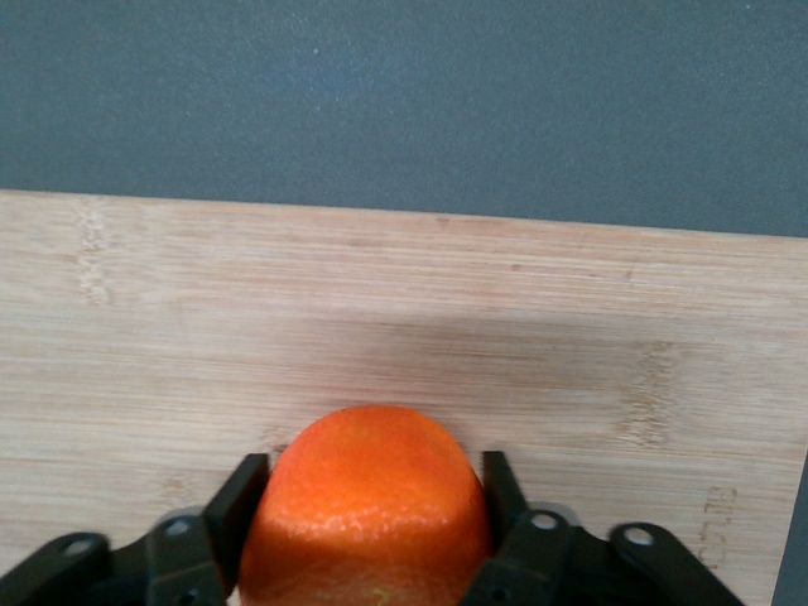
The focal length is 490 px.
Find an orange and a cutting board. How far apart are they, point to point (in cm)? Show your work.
Orange: at (371, 518), depth: about 11.1 cm
Cutting board: at (181, 333), depth: about 16.0 cm
Offset in the image plane: about 7.7 cm
Depth offset = 16.0 - 11.1 = 4.9 cm
Straight-line distance = sqrt(offset in the image plane^2 + depth offset^2) = sqrt(7.7^2 + 4.9^2) = 9.1 cm
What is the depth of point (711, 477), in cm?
16.5
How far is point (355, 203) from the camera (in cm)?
16.2
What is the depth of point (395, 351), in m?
0.16
